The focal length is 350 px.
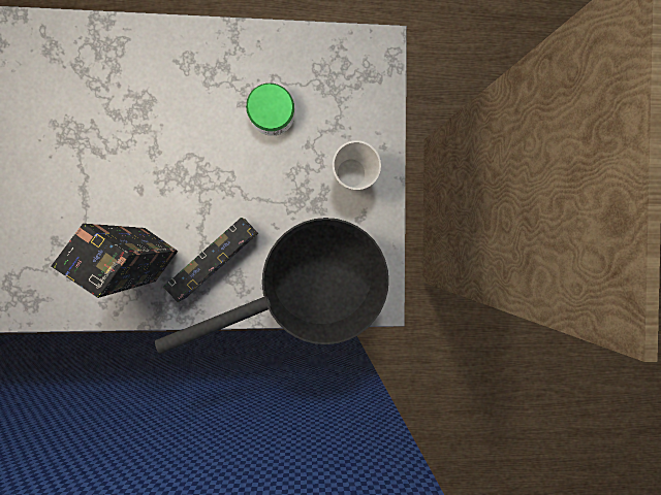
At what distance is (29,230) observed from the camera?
630 mm

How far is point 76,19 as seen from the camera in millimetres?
628

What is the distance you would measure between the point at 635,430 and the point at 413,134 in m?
1.64

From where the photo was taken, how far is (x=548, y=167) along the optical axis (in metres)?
0.72

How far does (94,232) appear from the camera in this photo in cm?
46.3

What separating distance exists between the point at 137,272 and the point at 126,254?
0.08 m

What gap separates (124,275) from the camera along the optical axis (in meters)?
0.50

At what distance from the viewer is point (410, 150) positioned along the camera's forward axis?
1472 millimetres

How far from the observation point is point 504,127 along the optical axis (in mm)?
883

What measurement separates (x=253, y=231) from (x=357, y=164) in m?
0.23

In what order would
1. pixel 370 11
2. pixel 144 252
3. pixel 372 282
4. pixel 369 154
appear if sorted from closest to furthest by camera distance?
pixel 144 252 < pixel 369 154 < pixel 372 282 < pixel 370 11

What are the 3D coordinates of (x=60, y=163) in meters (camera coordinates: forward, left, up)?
(0.631, 0.481, 0.150)

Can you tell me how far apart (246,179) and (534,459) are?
172.8 cm

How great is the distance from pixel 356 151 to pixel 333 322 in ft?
1.04

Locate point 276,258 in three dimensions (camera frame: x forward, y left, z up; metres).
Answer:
(0.659, 0.101, -0.020)

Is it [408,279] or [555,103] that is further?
[408,279]

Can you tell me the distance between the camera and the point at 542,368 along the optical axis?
1.54 m

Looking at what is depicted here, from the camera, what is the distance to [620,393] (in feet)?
5.14

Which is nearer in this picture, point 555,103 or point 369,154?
point 369,154

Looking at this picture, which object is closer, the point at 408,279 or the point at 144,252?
the point at 144,252

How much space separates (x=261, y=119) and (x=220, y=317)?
0.34 m

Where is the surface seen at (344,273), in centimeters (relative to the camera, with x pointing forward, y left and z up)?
(67.0, -2.6, -5.0)

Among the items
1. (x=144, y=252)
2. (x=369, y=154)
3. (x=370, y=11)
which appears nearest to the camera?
(x=144, y=252)
